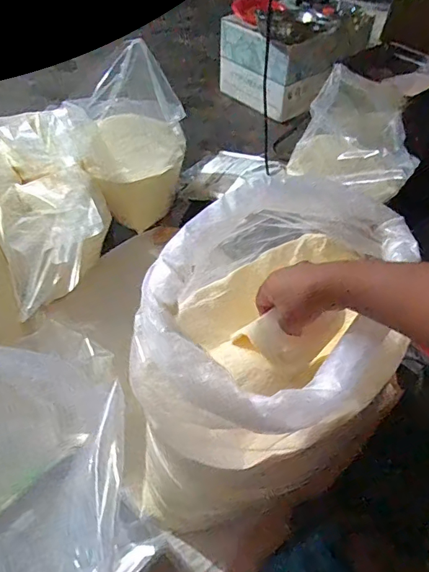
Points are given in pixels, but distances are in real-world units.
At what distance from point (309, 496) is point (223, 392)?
422 mm

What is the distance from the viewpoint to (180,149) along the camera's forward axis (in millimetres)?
1134

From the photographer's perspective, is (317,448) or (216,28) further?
(216,28)

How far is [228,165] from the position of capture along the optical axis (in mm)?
1247

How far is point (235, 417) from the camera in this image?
15.91 inches

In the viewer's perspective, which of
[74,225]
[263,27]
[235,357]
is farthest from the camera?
[263,27]

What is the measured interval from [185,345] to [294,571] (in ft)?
1.50

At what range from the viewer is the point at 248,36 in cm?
144.8

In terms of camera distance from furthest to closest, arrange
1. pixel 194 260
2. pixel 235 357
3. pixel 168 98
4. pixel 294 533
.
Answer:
pixel 168 98, pixel 294 533, pixel 235 357, pixel 194 260

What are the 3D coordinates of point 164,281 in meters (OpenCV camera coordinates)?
(-0.054, -0.005, 0.483)

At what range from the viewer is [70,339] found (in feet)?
2.58

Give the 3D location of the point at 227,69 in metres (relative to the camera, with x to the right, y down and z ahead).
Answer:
(0.045, -0.761, 1.564)

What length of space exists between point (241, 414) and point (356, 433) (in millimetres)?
445

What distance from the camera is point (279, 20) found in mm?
1313

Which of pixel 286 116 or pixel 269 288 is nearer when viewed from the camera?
pixel 269 288

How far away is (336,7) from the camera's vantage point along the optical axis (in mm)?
1492

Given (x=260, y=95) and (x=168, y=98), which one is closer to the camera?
(x=168, y=98)

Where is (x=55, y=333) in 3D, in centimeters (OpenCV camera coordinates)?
(-28.2, 8.4, 79.0)

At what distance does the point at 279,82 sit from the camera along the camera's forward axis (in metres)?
1.41

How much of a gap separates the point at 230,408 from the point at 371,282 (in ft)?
0.61

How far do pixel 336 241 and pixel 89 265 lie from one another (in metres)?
0.62

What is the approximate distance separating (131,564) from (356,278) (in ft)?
1.57

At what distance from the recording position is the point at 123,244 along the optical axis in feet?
3.70
